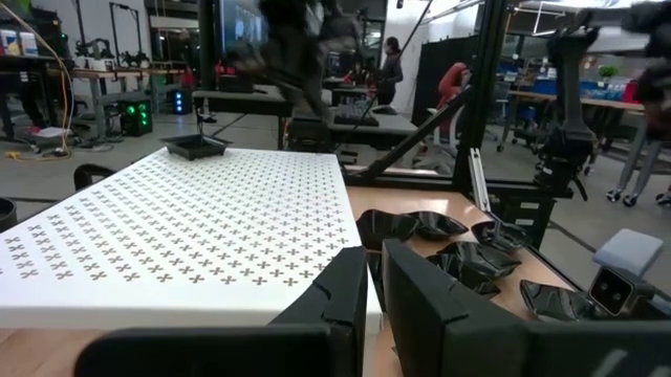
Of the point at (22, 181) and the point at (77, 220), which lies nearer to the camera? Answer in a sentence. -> Weighing the point at (22, 181) against the point at (77, 220) for camera distance, the nearer is the point at (77, 220).
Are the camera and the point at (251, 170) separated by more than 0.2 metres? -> Yes
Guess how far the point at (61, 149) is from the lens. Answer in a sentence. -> Judging by eye, the point at (61, 149) is 3.787 metres from the camera.
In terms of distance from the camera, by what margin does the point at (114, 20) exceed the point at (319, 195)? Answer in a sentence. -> Behind the point at (319, 195), at a greater camera distance, sits the point at (114, 20), by 4.236 metres.
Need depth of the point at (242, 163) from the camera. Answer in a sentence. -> The distance between the lens and the point at (242, 163) is 0.393 metres.
